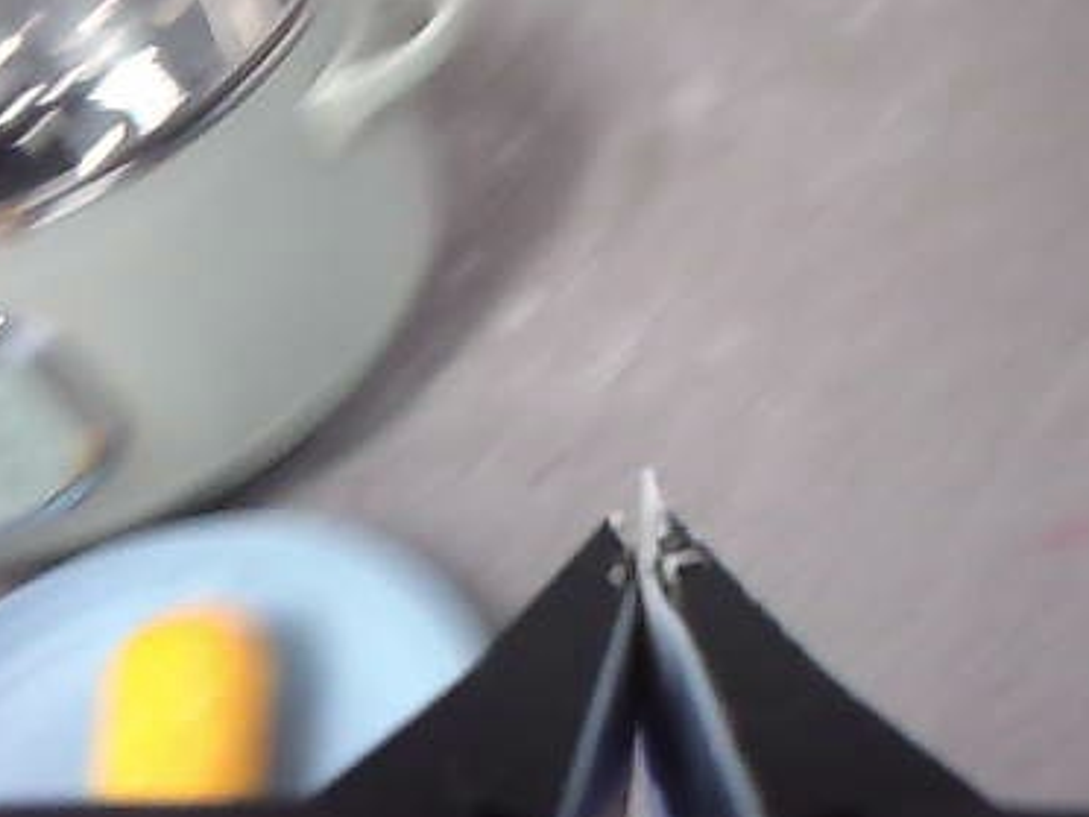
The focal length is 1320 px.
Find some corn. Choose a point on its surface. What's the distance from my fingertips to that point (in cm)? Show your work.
Where the fingertips would meet: pixel (642, 549), depth ≈ 13.4 cm
Corn: pixel (188, 692), depth ≈ 34.0 cm
Ahead = object depth - fingertip depth = 34.0 - 13.4 = 20.6 cm
Right of the fingertips ≈ -11.6 cm
Down from the fingertips ≈ 7.6 cm
Distance = √(ahead² + right² + down²) = √(20.6² + (-11.6)² + 7.6²) = 24.8 cm
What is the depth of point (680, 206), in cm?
49.9
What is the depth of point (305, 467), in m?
0.439
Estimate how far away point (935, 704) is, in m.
0.347
